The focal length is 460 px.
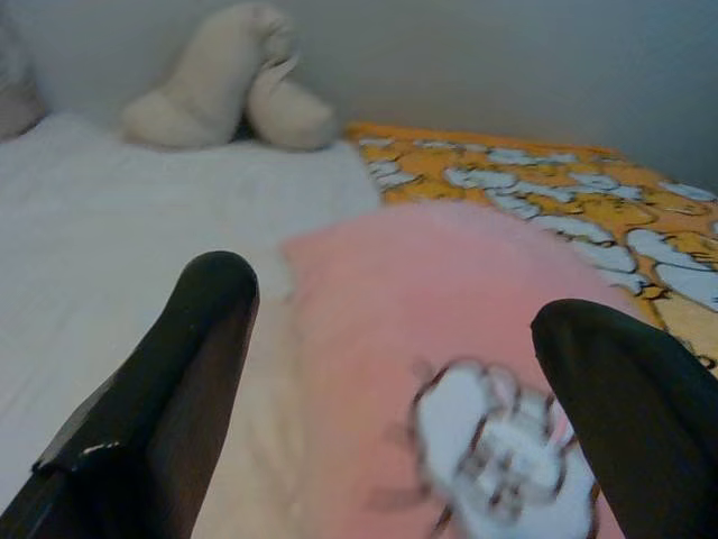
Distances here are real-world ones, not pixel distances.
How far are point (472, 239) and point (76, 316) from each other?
0.40 metres

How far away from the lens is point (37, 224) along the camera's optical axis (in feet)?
2.13

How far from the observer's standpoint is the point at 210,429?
0.256 feet

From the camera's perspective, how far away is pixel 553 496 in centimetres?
17.5

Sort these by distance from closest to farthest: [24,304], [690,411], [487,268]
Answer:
1. [690,411]
2. [487,268]
3. [24,304]

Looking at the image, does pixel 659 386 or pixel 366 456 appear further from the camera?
pixel 366 456

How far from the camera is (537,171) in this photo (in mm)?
1106

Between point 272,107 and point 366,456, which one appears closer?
point 366,456

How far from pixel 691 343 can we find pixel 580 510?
0.44 m

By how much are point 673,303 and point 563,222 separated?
0.26 metres

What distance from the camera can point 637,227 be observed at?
2.728ft

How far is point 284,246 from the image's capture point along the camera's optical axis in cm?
48.1

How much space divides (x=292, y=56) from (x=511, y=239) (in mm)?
938

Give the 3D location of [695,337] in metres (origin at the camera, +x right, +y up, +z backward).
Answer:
(0.376, -0.073, -0.518)

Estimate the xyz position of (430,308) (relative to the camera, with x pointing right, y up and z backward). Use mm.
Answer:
(39, -20, -257)

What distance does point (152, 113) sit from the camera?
1014 mm

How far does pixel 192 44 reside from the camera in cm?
104.2
